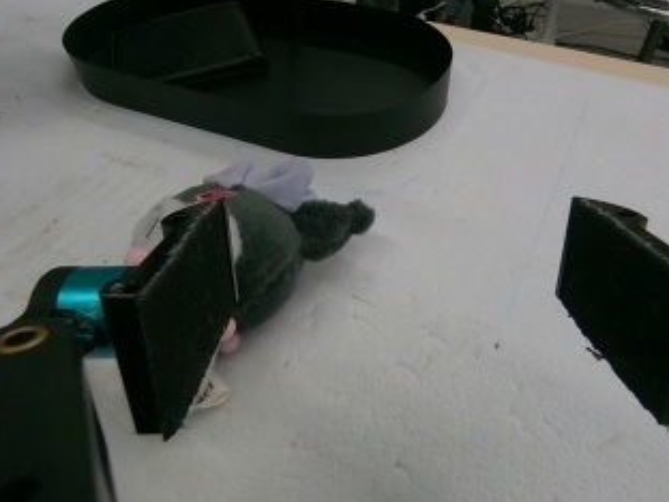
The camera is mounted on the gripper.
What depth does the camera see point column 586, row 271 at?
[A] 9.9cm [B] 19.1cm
[A] 9.9cm
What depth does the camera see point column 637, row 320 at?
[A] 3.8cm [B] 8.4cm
[B] 8.4cm
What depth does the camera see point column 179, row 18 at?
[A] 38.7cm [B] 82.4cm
[A] 38.7cm
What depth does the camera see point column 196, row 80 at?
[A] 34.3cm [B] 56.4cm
[A] 34.3cm
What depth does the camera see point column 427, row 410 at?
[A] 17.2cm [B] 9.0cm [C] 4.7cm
[A] 17.2cm
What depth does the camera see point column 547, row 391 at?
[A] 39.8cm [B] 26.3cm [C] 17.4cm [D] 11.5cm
[C] 17.4cm
